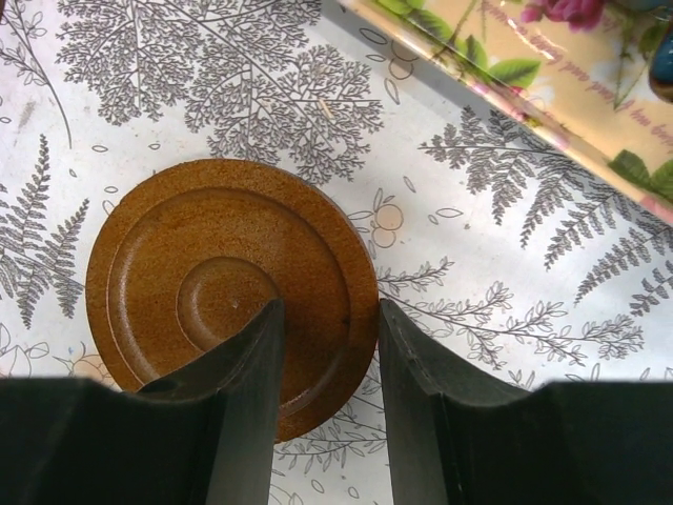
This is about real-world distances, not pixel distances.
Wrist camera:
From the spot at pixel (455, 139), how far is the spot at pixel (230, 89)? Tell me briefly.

Close to 0.083m.

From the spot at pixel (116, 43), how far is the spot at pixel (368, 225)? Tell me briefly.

Close to 0.112m.

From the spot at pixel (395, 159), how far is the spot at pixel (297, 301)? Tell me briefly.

Close to 0.063m.

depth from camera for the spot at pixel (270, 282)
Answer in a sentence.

That's 0.150m.

